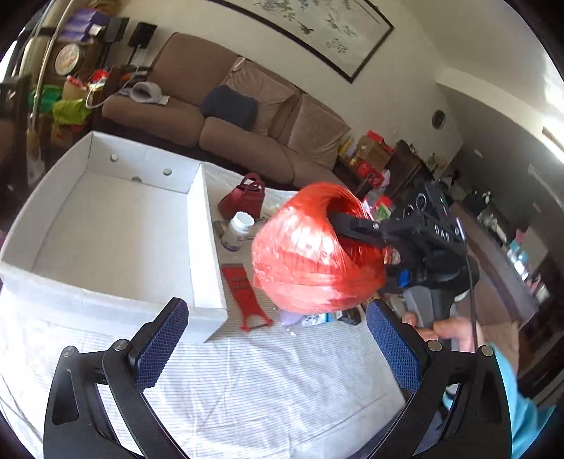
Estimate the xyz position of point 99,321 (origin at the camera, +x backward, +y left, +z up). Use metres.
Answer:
(-0.166, 0.197, -0.096)

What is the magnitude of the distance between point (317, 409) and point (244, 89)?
5.621ft

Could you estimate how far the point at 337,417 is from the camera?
0.949 feet

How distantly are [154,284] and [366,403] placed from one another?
489 millimetres

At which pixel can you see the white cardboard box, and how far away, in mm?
(204,247), 340 mm

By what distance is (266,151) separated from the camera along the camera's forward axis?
1.27 metres

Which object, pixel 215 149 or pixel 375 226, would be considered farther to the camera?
pixel 215 149

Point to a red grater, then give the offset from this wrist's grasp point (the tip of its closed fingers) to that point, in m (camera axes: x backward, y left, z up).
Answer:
(243, 286), offset (-0.291, 0.067, -0.068)

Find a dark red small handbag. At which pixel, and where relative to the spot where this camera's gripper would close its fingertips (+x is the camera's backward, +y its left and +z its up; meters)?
(247, 198), offset (-0.413, 0.076, 0.127)

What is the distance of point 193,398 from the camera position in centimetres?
21.8

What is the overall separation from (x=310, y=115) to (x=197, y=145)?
103.8 cm

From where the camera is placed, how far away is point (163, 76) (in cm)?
110.1

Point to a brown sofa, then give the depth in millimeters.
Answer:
[241, 139], 1175 millimeters

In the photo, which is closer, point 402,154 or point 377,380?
point 377,380

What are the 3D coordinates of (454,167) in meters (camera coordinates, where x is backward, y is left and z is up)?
(-2.760, -3.133, 1.183)

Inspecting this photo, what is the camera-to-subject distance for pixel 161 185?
48.0 cm

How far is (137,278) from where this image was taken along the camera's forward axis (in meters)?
0.30

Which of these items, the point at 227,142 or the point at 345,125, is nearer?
the point at 227,142

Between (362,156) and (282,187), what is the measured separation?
1.34m

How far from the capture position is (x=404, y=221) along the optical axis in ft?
0.46

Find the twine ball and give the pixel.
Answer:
[310, 254]

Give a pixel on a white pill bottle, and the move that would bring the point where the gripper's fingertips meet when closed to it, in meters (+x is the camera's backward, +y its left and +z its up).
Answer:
(238, 228), offset (-0.301, 0.078, 0.048)

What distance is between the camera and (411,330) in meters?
0.07
